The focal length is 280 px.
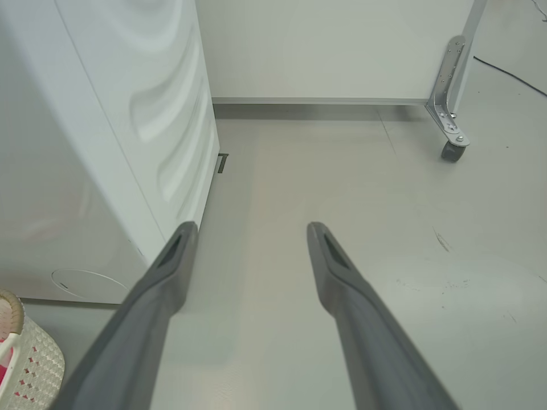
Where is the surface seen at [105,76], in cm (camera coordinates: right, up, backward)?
(-14.4, 11.1, -22.2)

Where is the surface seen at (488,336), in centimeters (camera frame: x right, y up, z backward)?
(29.6, -18.2, -40.9)

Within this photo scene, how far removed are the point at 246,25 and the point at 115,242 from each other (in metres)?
0.58

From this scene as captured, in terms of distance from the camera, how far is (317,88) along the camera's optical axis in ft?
2.40

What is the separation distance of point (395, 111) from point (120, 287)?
2.754ft

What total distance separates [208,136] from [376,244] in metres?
0.39

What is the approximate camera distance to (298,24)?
2.042ft

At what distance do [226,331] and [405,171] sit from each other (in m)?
0.52

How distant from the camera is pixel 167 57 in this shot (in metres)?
0.35

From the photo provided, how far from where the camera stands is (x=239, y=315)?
1.369 ft

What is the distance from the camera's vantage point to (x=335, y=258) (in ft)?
0.30

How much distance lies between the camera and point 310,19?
0.61 meters

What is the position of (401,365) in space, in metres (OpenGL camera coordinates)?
(0.026, -0.033, -0.060)

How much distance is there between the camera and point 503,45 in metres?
1.24

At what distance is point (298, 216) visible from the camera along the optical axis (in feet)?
1.84

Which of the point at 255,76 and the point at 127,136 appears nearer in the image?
the point at 127,136

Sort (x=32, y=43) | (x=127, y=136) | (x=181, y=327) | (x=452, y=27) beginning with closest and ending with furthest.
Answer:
(x=32, y=43), (x=127, y=136), (x=181, y=327), (x=452, y=27)

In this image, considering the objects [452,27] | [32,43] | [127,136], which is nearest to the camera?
[32,43]

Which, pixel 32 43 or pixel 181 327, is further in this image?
pixel 181 327

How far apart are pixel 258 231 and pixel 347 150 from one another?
13.34 inches

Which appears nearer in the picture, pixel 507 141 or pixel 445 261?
pixel 445 261

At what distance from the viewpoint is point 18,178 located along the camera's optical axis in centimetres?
20.8

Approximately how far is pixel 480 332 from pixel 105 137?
1.734 feet
